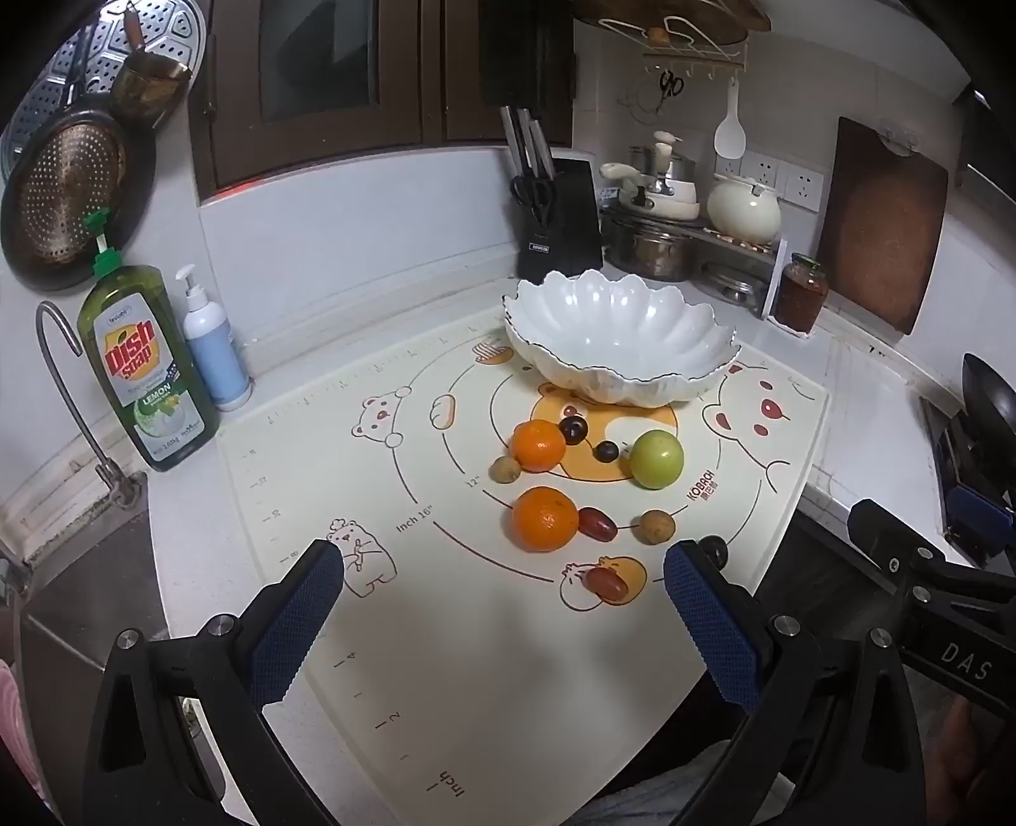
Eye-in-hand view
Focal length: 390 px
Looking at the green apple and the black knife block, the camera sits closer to the green apple.
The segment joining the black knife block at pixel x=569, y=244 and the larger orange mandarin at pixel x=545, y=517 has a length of 0.537 meters.
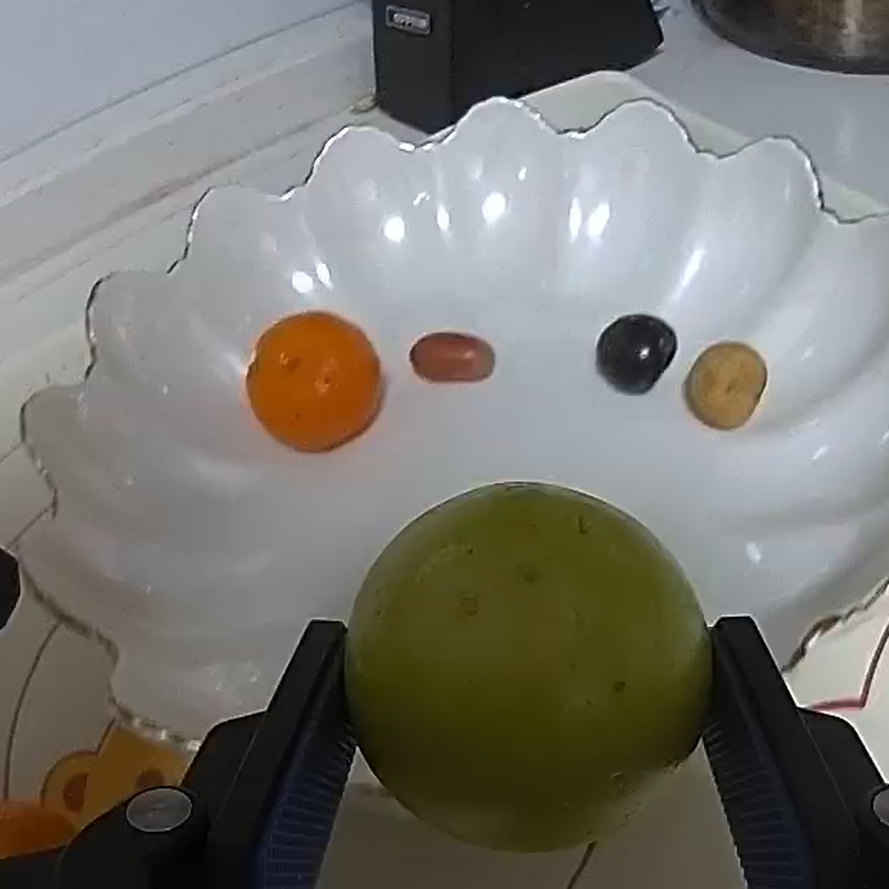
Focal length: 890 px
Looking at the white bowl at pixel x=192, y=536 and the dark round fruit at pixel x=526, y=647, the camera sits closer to the dark round fruit.
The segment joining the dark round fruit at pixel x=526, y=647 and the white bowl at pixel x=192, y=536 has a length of 0.212 meters.
